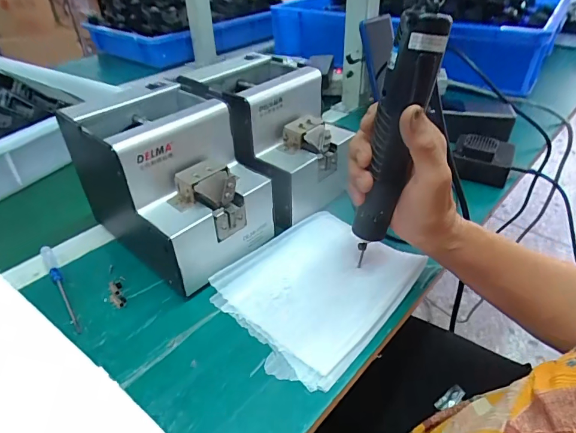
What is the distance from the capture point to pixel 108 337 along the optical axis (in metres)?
0.357

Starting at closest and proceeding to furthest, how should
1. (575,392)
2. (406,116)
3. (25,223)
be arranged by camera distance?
(575,392) → (406,116) → (25,223)

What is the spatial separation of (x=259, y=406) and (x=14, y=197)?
1.577 ft

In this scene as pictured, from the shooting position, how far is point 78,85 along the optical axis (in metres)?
0.675

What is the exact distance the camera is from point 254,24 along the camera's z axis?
1.190m

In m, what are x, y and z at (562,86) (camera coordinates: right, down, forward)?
(0.774, -0.365, 1.119)

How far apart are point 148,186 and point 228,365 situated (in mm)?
176

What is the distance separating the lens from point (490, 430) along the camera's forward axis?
28.0cm

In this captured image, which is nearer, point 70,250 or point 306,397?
point 306,397

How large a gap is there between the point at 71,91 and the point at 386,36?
1.957ft

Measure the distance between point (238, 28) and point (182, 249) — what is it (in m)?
0.974

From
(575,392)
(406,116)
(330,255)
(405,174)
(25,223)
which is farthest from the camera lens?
(25,223)

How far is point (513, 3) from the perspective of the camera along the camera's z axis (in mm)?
860

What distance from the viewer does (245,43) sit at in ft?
4.062

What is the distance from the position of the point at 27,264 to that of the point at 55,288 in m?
0.060

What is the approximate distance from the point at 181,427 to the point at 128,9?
99.4 cm

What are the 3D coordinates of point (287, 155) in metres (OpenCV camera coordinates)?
(0.000, -0.068, 0.443)

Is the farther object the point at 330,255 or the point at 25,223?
the point at 25,223

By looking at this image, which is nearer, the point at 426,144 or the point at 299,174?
the point at 426,144

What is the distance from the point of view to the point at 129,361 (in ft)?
1.109

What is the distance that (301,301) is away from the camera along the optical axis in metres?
0.381

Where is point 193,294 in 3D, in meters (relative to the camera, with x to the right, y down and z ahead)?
(-0.091, 0.075, 0.383)

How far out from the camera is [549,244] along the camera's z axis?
1.579m
